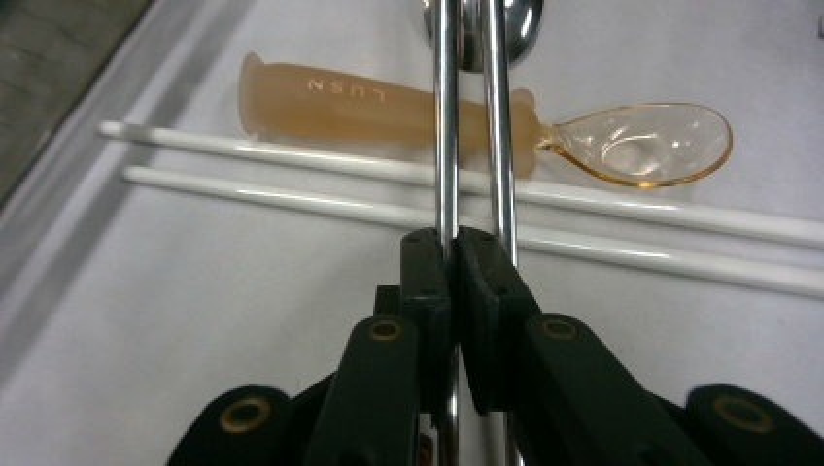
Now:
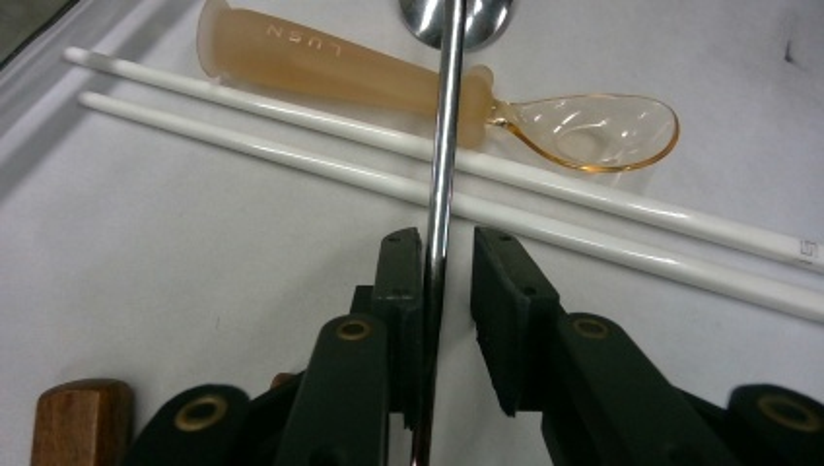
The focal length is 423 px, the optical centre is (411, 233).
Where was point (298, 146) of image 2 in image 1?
[346, 194]
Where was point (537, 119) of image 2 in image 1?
[581, 137]
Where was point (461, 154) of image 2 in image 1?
[517, 184]
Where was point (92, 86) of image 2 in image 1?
[132, 158]
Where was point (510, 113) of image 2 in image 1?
[553, 134]
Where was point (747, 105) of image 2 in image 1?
[786, 91]
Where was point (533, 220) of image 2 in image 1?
[589, 241]
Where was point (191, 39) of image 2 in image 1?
[221, 95]
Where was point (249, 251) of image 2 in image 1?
[316, 309]
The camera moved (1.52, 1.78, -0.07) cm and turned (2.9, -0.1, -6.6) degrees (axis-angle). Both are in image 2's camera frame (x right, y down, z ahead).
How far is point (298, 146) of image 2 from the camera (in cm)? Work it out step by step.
Match in image 1: (346, 194)
Lens distortion: small
Corrected for the turn = (346, 194) rotated by (-2.9, 0.1, 6.6) degrees = (351, 208)
Parallax in y = 208 - 146 = 62 px
Pixels from centre = 208 - 233 = -25 px
Depth = (focal length × move down - pixels from centre × move ahead) / parallax = (423 × 1.78 - (-25) × (-0.07)) / 62 = (752.94 - 1.75) / 62 = 751.19 / 62 = 12.1 cm
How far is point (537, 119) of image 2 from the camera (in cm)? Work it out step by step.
Match in image 1: (581, 137)
Lens distortion: small
Corrected for the turn = (581, 137) rotated by (-2.9, 0.1, 6.6) degrees = (589, 179)
Parallax in y = 179 - 119 = 60 px
Pixels from centre = 179 - 233 = -54 px
Depth = (focal length × move down - pixels from centre × move ahead) / parallax = (423 × 1.78 - (-54) × (-0.07)) / 60 = (752.94 - 3.78) / 60 = 749.16 / 60 = 12.5 cm
